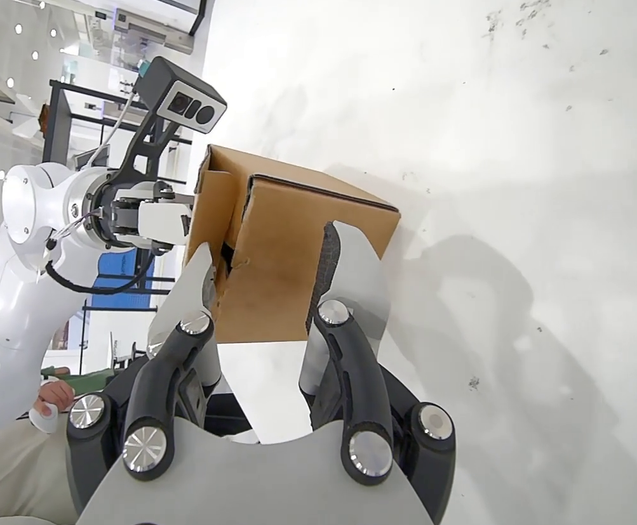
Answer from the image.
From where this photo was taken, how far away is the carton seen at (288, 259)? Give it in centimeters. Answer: 13.5 centimeters
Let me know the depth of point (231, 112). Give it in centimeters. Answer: 38.3 centimeters
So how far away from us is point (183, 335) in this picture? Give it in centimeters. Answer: 8.3 centimeters
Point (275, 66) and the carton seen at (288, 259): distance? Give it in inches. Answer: 9.5 inches
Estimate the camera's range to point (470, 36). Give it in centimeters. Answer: 12.7 centimeters
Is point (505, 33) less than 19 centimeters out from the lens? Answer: yes
